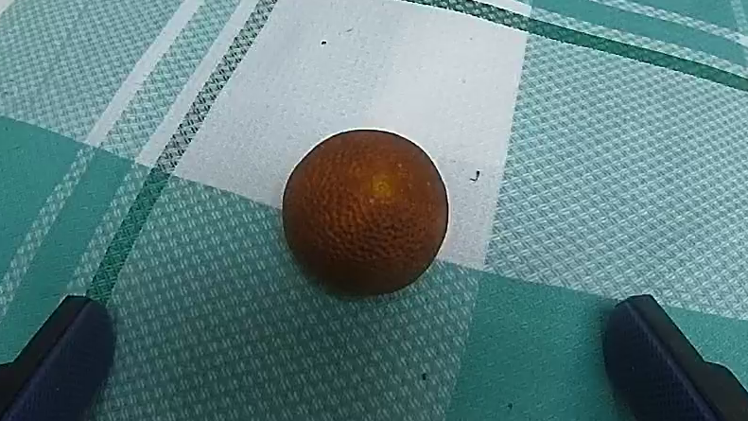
Is the small round brown fruit @ [365, 202] farther from the camera or closer to it than the checked cloth @ [686, 58]? closer
Taking the checked cloth @ [686, 58] as the fixed target, in which direction, right or left, must the small round brown fruit @ [365, 202] travel within the frame? right
Suppose the fingers open to 6 cm. Is the small round brown fruit @ [365, 202] narrow enough to slip between them? Yes or no? yes
Assuming the checked cloth @ [686, 58] stays put, should the small round brown fruit @ [365, 202] be carried down or up in the picture to reach it? up
